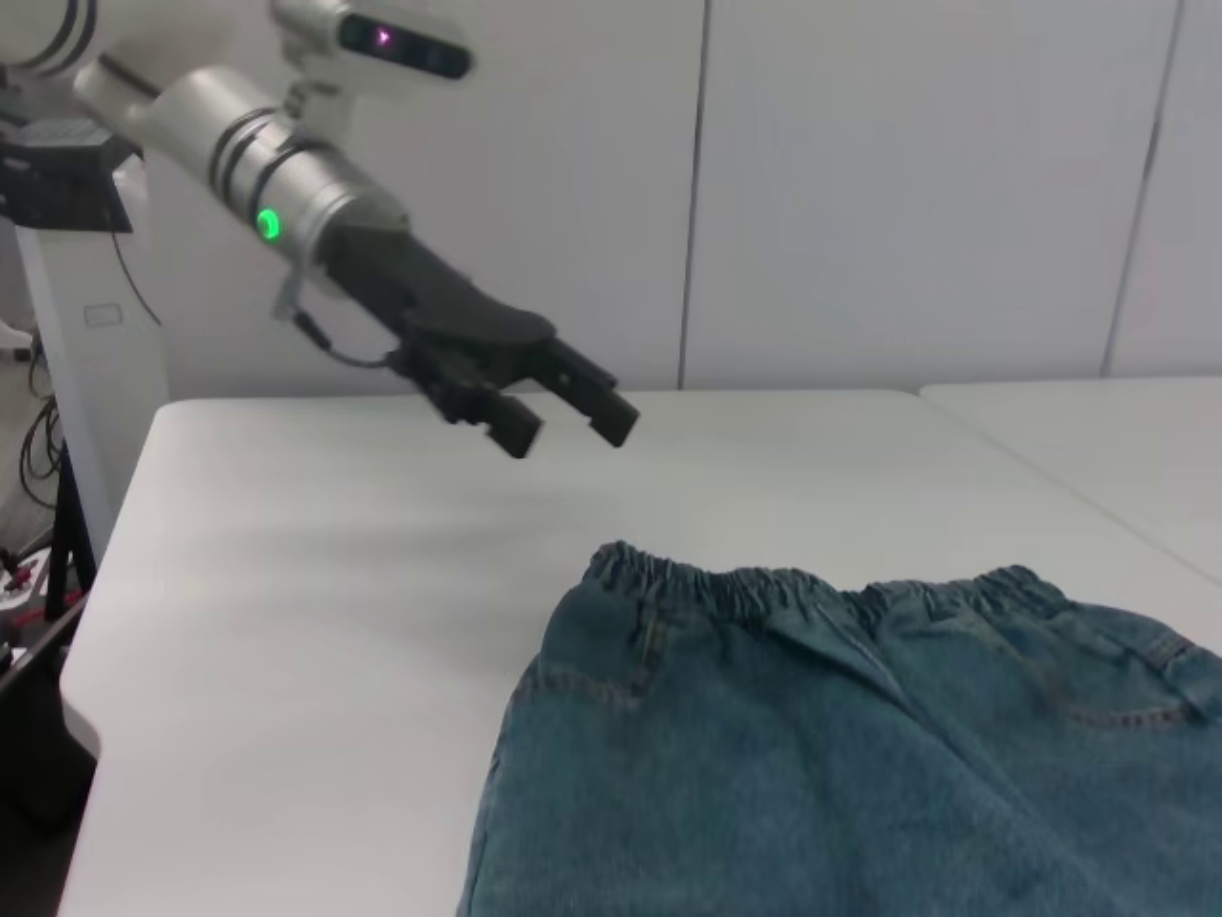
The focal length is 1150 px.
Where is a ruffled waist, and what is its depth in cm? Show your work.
Location: (802, 595)
Edge pixels: (584, 578), (1063, 608)
Span in the image = √((1063 − 584)² + (608 − 578)²) = 480 px
Physical span ≈ 23.2 cm
Depth = focal length × physical span / span in the image = 1150 × 23.2 / 480 = 55.6 cm
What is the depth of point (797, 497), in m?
0.720
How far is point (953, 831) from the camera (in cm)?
41.0
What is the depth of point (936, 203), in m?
0.905
